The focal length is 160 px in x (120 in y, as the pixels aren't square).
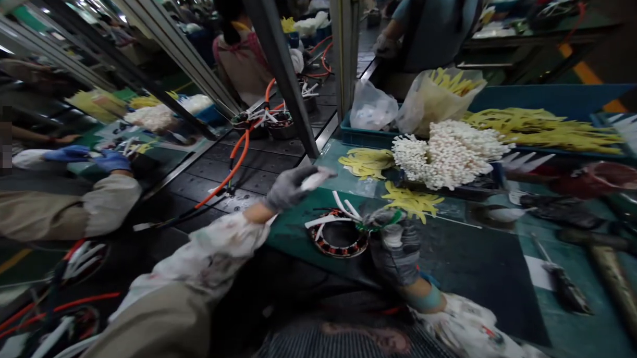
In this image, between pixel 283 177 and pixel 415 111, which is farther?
pixel 415 111

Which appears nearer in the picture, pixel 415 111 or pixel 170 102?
pixel 415 111

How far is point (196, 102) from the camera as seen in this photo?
0.706 metres

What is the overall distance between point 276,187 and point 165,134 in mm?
723

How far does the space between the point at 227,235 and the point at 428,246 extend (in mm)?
394

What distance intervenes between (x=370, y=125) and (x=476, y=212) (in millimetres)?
388

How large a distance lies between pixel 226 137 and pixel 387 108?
63.8 centimetres

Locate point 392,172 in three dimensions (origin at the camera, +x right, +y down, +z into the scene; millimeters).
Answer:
(207, -23, 463)

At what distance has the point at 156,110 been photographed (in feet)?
2.014

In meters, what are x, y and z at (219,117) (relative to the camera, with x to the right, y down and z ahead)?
(-0.447, -0.368, 0.722)

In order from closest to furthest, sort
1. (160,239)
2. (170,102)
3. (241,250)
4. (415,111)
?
(241,250) → (415,111) → (160,239) → (170,102)

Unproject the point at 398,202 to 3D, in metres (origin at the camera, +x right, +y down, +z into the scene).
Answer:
(0.197, 0.077, 0.410)

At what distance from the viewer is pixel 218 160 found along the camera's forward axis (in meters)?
0.598

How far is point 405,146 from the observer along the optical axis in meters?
0.350

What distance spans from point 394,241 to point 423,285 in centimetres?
9.8

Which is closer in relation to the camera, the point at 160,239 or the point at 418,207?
the point at 418,207

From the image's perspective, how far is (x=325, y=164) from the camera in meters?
0.516

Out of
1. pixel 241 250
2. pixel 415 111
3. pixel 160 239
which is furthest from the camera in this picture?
pixel 160 239

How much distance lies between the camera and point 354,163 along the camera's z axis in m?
0.489

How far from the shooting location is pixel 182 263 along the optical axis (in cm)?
24.3

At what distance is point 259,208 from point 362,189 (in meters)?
0.277

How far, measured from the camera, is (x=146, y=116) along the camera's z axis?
0.606 m

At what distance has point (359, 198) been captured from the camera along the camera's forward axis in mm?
427
